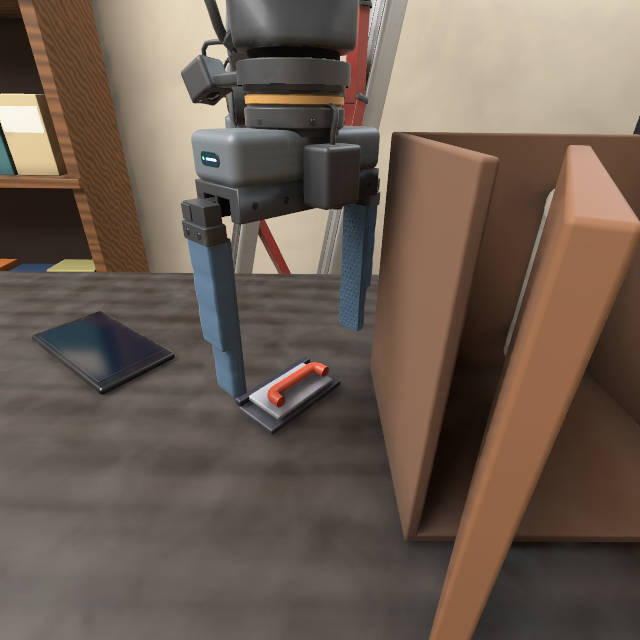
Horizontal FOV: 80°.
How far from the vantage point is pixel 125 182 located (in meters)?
1.548

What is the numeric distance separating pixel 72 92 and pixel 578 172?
1547mm

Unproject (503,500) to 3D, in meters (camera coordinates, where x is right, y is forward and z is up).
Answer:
(0.052, 0.109, -0.052)

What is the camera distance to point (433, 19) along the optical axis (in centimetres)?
137.7

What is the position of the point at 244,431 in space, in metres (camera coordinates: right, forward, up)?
(-0.062, 0.315, -0.092)

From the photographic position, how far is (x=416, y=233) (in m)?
0.212

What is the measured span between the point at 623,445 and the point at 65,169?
1.640m

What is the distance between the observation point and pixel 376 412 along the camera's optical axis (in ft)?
1.104

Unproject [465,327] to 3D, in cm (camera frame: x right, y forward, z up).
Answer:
(13.8, 36.0, -0.7)

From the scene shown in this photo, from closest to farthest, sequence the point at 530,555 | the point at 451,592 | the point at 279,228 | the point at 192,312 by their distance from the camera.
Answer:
the point at 451,592 < the point at 530,555 < the point at 192,312 < the point at 279,228

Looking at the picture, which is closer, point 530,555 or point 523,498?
point 523,498

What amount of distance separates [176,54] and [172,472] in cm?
165.1

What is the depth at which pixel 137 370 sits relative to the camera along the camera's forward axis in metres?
0.374

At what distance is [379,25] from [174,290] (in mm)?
690

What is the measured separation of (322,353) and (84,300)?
13.85 inches

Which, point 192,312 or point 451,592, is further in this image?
point 192,312

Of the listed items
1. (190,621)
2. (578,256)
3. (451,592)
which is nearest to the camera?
(578,256)

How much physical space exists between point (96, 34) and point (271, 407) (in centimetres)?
165.8

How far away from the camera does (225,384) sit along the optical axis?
11.12 inches

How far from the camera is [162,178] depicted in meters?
1.638

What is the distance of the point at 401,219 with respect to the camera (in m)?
0.250

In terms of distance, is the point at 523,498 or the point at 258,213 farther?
the point at 258,213

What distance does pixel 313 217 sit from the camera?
5.641 feet
